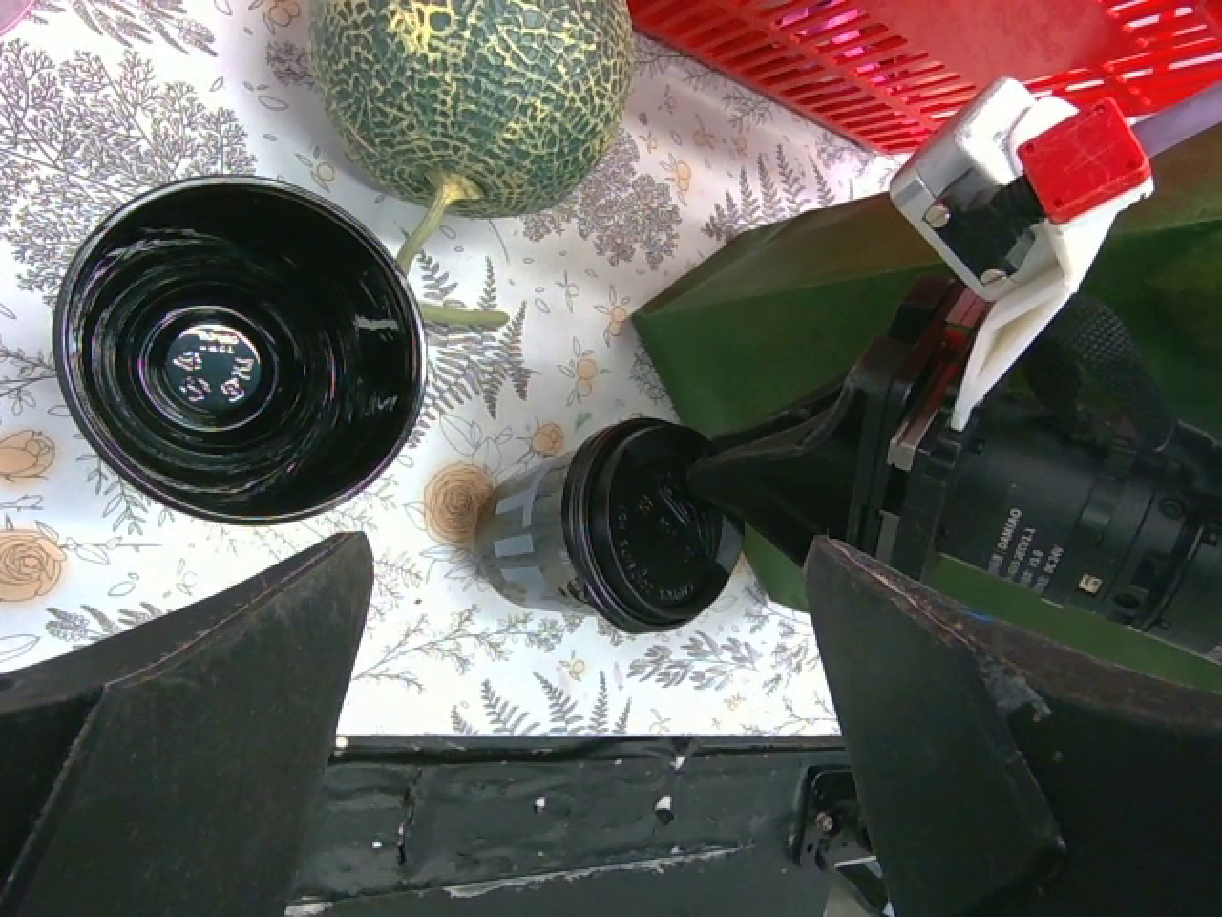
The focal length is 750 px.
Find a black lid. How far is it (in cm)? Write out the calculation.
Location: (659, 549)
Edge pixels: (619, 425), (685, 622)
Apparent size = √((685 − 619)² + (622 − 425)²) = 208 px
Actual size ≈ 8.5 cm
Depth = focal length × actual size / apparent size = 750 × 8.5 / 208 = 30.6 cm
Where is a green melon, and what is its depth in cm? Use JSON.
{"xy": [478, 106], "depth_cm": 24.5}
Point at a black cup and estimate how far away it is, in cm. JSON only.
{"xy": [239, 333], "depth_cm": 26.8}
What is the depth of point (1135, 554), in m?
0.196
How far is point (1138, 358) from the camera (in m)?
0.189
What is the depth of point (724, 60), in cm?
41.2
